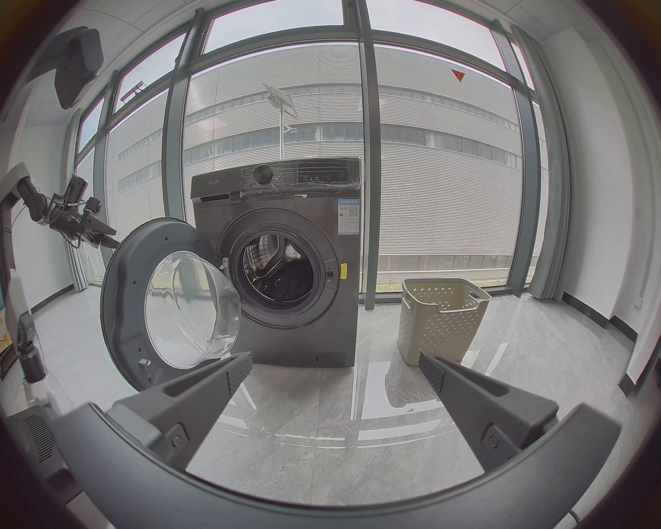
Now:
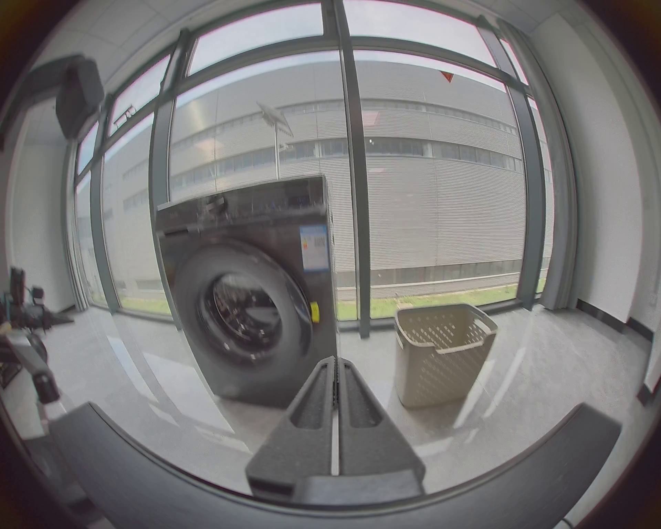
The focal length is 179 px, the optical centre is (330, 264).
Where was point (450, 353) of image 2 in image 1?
[449, 313]
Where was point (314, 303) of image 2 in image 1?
[344, 264]
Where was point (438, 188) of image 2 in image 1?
[442, 178]
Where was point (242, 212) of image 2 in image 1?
[287, 182]
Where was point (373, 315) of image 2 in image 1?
[378, 290]
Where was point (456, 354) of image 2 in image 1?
[455, 315]
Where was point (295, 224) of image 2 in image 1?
[334, 195]
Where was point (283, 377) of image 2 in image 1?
[307, 334]
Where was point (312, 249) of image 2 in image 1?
[346, 217]
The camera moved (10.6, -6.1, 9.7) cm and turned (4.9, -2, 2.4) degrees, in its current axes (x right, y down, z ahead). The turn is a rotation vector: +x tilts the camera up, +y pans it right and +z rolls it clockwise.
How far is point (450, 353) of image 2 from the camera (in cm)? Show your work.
In image 1: (449, 313)
Lens distortion: too large to triangulate
Depth ≈ 47.5 cm
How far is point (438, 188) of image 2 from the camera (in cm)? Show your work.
In image 1: (442, 178)
Lens distortion: too large to triangulate
Depth ≈ 93.0 cm
